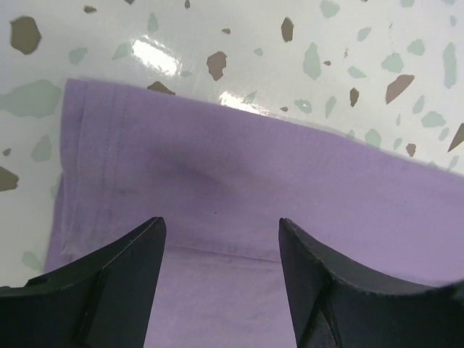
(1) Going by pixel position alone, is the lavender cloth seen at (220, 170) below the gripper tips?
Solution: No.
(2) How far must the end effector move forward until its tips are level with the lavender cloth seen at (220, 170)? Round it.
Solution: About 2 inches.
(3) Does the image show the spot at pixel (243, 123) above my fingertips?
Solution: Yes.
